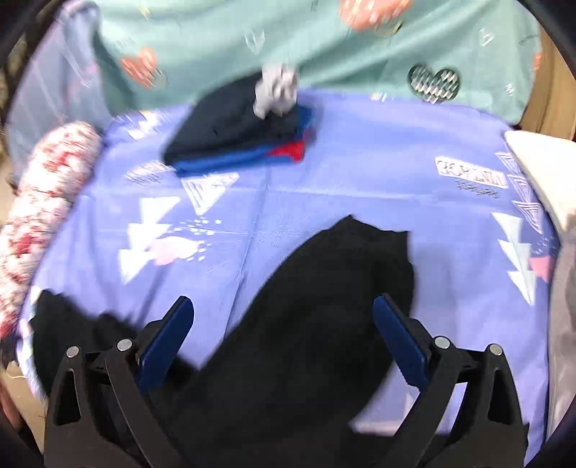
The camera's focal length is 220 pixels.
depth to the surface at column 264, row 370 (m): 0.178
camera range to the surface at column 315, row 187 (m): 0.300
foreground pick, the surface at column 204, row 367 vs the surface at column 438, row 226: surface at column 204, row 367
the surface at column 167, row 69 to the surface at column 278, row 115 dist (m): 0.400
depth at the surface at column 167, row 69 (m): 0.380
